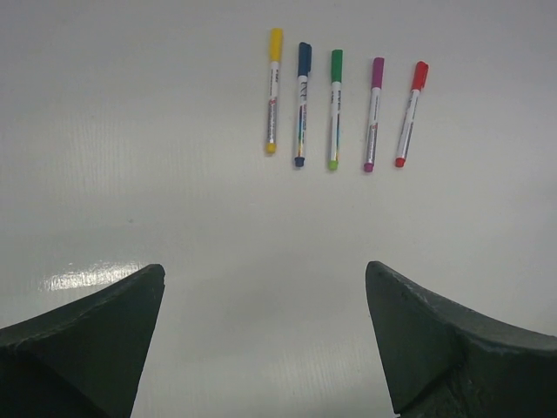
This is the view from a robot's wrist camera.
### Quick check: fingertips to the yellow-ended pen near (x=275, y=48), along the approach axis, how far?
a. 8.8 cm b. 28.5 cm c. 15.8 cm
b

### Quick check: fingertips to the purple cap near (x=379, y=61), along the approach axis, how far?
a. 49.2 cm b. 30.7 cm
b

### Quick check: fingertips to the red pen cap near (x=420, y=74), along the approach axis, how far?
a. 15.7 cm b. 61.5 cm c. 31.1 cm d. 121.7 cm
c

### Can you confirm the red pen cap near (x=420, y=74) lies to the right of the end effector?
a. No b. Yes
b

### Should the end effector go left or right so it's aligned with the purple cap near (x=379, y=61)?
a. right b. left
a

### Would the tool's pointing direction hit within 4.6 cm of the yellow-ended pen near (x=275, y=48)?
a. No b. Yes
b

